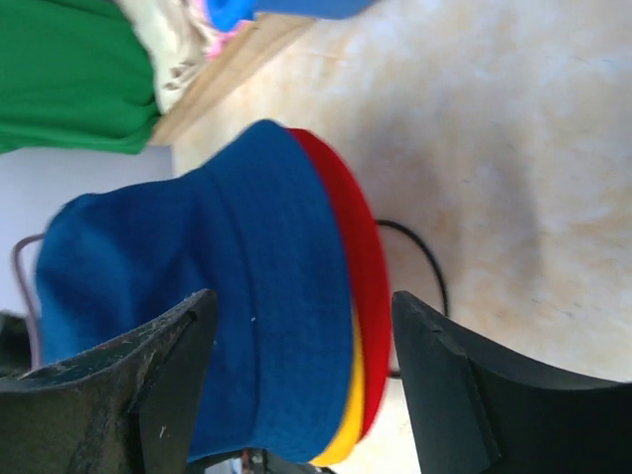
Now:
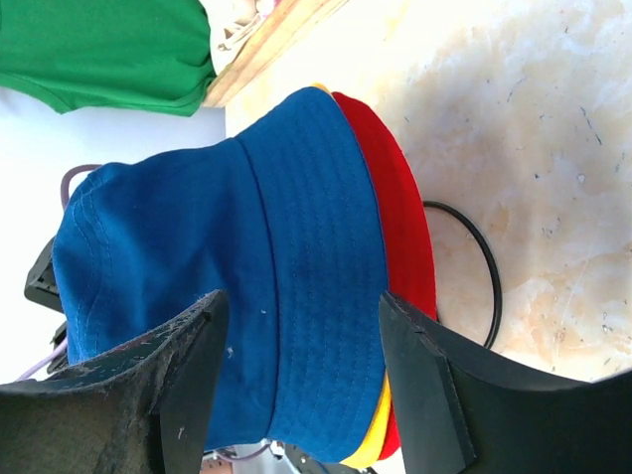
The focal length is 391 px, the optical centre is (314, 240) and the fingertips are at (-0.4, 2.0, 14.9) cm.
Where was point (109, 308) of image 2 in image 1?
[95, 311]
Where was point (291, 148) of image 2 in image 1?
[253, 171]
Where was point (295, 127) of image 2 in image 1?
[255, 154]
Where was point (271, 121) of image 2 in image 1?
[233, 150]
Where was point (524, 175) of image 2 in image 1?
[454, 181]
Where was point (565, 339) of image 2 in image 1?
[504, 317]
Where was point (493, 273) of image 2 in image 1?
[437, 270]
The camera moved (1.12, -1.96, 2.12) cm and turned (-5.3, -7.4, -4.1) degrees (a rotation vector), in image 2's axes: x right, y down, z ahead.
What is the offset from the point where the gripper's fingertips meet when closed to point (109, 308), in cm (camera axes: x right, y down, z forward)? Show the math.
In image 1: (95, 311)
Lens distortion: small
Without the rotation = (95, 311) rotated by (5.3, 7.4, 4.1) degrees = (156, 258)
Parallax in y = 258 - 308 = -50 px
Pixels from centre = 258 - 240 = 18 px
Depth = (focal length × move down - pixels from centre × move ahead) / parallax = (391 × (-1.96) - 18 × 2.12) / (-50) = (-766.36 - 38.16) / (-50) = -804.52 / (-50) = 16.1 cm
Right of the camera = (x - centre x) × depth / focal length = (109 - 314) × 16.1 / 391 = -8.4 cm
Down from the camera = (y - centre y) × depth / focal length = (308 - 240) × 16.1 / 391 = 2.8 cm
Offset = (right, down, depth) - fingertips = (-8.4, 2.8, 16.1) - (-0.4, 2.0, 14.9) = (-8.0, 0.8, 1.2) cm
Is that point where the fingertips would close? no
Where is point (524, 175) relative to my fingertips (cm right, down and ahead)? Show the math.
In image 1: (454, 181)
Lens distortion: small
Without the rotation = (454, 181) rotated by (5.3, 7.4, 4.1) degrees = (523, 152)
Parallax in y = 152 - 175 = -23 px
Pixels from centre = 152 - 240 = -88 px
Depth = (focal length × move down - pixels from centre × move ahead) / parallax = (391 × (-1.96) - (-88) × 2.12) / (-23) = (-766.36 - (-186.56)) / (-23) = -579.8 / (-23) = 25.2 cm
Right of the camera = (x - centre x) × depth / focal length = (524 - 314) × 25.2 / 391 = 13.5 cm
Down from the camera = (y - centre y) × depth / focal length = (175 - 240) × 25.2 / 391 = -4.2 cm
Offset = (right, down, depth) - fingertips = (13.5, -4.2, 25.2) - (-0.4, 2.0, 14.9) = (13.9, -6.2, 10.3) cm
Is that point where the fingertips would close? no
